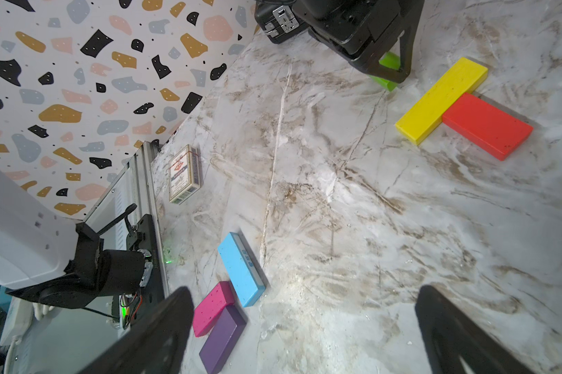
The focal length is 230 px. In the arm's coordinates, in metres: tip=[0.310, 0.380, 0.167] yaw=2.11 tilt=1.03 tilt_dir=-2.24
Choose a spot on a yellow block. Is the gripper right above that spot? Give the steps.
Yellow block: at (441, 99)
Spot straight below the gripper: (388, 295)
Error right in the image ≈ 0.080 m
Error up in the image ≈ 0.161 m
Image right, in the arm's axes = (cos(yaw), sin(yaw)) = (cos(2.11), sin(2.11)) = (-0.513, 0.858)
Image up, in the arm's axes = (-sin(yaw), cos(yaw)) = (-0.858, -0.513)
Move = error right × image right + error up × image up = 0.080 × (-0.513, 0.858) + 0.161 × (-0.858, -0.513) = (-0.179, -0.014) m
Target = tip + move = (0.310, 0.380) + (-0.179, -0.014) = (0.131, 0.366) m
Distance to move = √((-0.179)² + (-0.014)²) = 0.180 m
Lined up (within 0.02 m)? 0.180 ≥ 0.02, so no
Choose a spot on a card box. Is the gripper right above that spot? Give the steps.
Card box: at (184, 173)
Spot straight below the gripper: (388, 295)
Error right in the image ≈ -0.320 m
Error up in the image ≈ 0.173 m
Image right, in the arm's axes = (cos(yaw), sin(yaw)) = (cos(2.11), sin(2.11)) = (-0.513, 0.858)
Image up, in the arm's axes = (-sin(yaw), cos(yaw)) = (-0.858, -0.513)
Move = error right × image right + error up × image up = -0.320 × (-0.513, 0.858) + 0.173 × (-0.858, -0.513) = (0.016, -0.363) m
Target = tip + move = (0.310, 0.380) + (0.016, -0.363) = (0.326, 0.017) m
Distance to move = √(0.016² + (-0.363)²) = 0.363 m
Lined up (within 0.02 m)? 0.363 ≥ 0.02, so no
